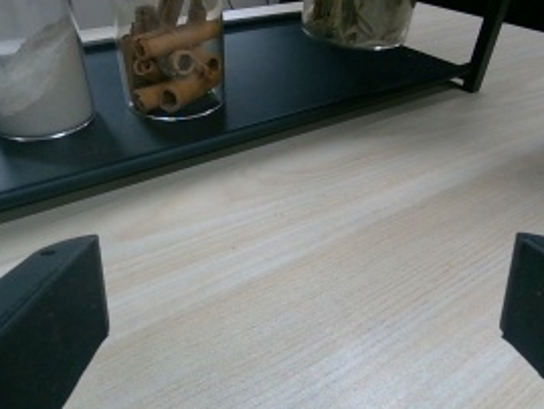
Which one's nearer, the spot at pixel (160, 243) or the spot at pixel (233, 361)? The spot at pixel (233, 361).
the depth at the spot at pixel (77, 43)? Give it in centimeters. 24.9 centimetres.
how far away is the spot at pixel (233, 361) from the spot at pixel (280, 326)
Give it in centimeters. 2.2 centimetres.
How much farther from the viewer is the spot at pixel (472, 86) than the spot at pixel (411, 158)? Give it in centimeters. 9.0 centimetres.
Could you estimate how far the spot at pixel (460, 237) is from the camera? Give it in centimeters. 20.9 centimetres.
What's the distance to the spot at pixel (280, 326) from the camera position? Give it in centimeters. 16.1 centimetres.
